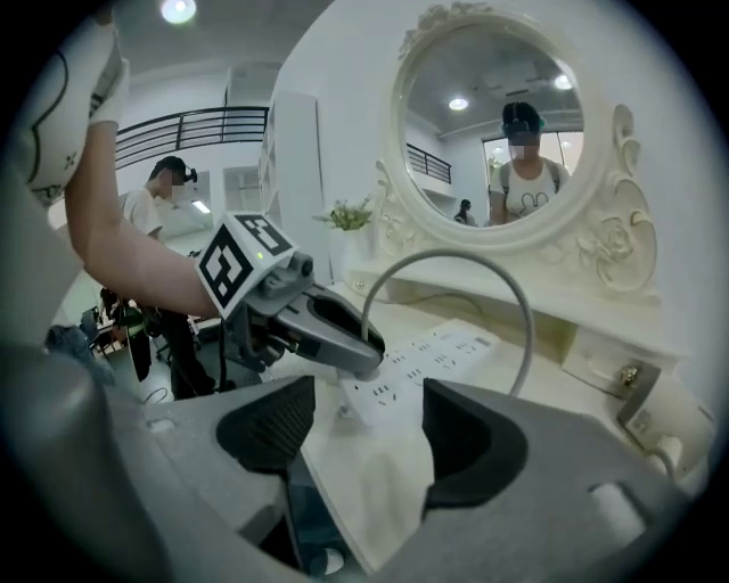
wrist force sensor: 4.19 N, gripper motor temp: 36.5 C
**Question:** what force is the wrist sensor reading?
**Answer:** 4.19 N

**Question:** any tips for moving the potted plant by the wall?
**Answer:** Grip it gently by the pot, not the leaves, and keep it upright.

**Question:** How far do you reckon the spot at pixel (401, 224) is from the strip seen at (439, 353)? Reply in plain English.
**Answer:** About 15 inches apart.

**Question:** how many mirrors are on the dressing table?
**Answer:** Just one.

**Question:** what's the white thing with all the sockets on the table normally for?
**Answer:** It's for plugging several electrical devices into one power supply.

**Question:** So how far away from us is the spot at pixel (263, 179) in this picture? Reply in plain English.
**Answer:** It's 51 inches away.

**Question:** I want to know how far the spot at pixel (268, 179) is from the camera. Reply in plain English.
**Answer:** 50 inches, roughly.

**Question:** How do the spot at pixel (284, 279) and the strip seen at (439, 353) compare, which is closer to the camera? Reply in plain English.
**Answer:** That would be the spot at pixel (284, 279).

